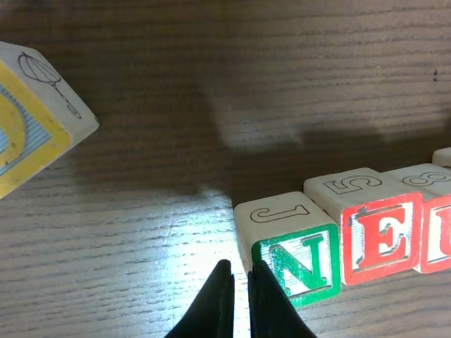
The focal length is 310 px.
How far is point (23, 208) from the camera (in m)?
0.10
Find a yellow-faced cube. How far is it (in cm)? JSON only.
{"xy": [14, 117], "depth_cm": 7.0}
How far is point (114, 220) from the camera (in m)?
0.11
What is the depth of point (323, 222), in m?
0.10
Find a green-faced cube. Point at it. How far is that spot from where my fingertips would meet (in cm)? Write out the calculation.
Where the fingertips would meet: pixel (236, 277), depth ≈ 9.5 cm
Green-faced cube: pixel (287, 234), depth ≈ 9.6 cm
Forward = object depth - fingertip depth = 9.6 - 9.5 = 0.1 cm
Right of the fingertips ≈ 1.6 cm
Down from the fingertips ≈ -1.3 cm
Straight-line distance = √(forward² + right² + down²) = √(0.1² + 1.6² + (-1.3)²) = 2.1 cm
